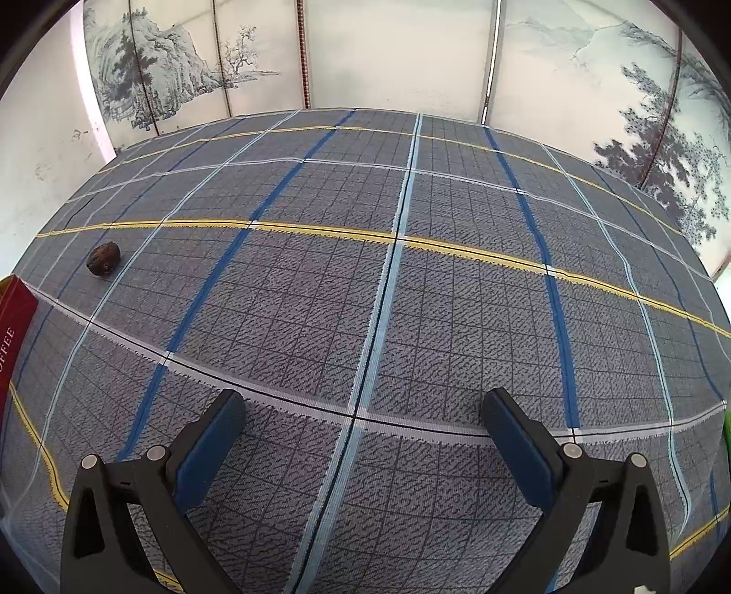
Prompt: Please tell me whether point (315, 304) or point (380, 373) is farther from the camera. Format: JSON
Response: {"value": "point (315, 304)"}

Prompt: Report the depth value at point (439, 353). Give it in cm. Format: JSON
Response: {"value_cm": 12.7}

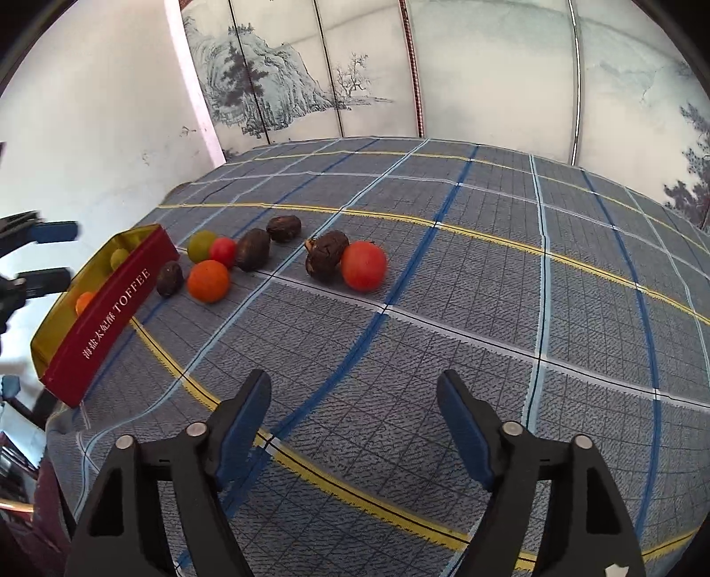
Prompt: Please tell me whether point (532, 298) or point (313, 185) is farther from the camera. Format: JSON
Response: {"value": "point (313, 185)"}

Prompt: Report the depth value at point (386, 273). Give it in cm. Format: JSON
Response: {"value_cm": 20.4}

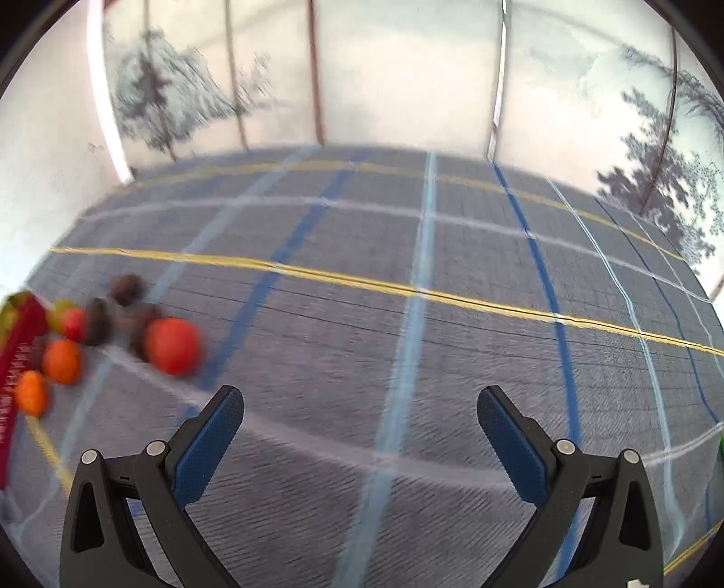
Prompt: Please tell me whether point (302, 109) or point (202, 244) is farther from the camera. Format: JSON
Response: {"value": "point (302, 109)"}

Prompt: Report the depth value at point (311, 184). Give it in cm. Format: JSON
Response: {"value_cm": 30.9}

